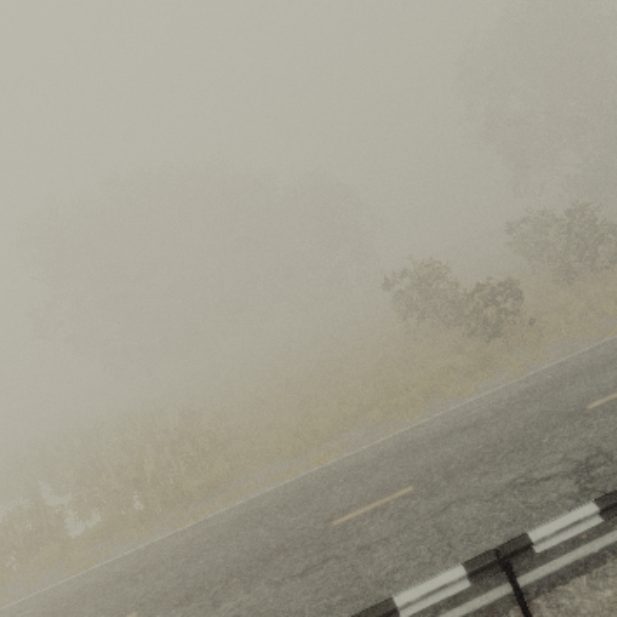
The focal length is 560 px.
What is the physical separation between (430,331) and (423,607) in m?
19.7

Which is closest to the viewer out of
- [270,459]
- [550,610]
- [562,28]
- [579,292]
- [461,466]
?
[550,610]

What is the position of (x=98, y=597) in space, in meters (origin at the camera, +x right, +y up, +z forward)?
(-4.59, -6.14, 12.60)

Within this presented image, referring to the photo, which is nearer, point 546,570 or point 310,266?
point 546,570

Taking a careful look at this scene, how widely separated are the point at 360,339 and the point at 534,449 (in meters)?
20.5

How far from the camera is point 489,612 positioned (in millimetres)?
8084

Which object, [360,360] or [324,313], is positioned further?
[324,313]

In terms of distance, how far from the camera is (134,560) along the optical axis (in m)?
13.9

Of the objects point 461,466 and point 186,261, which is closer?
point 461,466

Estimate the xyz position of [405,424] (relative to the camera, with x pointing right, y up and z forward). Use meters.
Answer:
(2.69, -3.18, 16.34)

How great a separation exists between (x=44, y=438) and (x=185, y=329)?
1334 cm

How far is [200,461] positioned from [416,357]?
31.4 ft

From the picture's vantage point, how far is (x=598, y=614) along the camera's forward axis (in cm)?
751

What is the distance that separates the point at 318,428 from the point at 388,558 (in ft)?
25.1

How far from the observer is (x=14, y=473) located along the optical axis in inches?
1093

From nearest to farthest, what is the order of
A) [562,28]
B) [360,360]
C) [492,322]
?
[492,322], [360,360], [562,28]

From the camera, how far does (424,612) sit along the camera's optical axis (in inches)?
332

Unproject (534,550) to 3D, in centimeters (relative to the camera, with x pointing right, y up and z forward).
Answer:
(297, -315, 799)

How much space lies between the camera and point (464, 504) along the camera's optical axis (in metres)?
10.5
